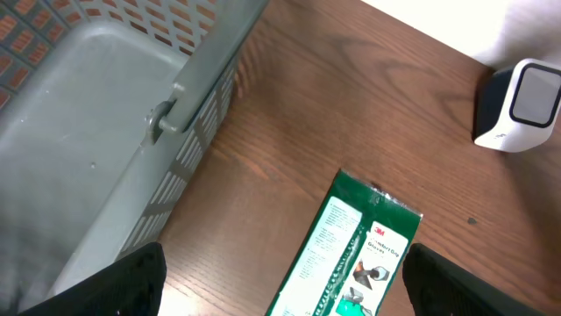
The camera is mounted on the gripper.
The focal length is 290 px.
Give the up/down error between the gripper's forward axis and the green pack at (x=337, y=280), measured in the wrist camera view. Use centimeters.
down: 24.4 centimetres

Advance the TCP 40 centimetres along its approach direction: would it remain short of the grey plastic basket at (x=103, y=146)?
no

Which way is the green pack at (x=337, y=280) from the fingertips, left or right, and how far (centimeters)?
right: 7.5 centimetres

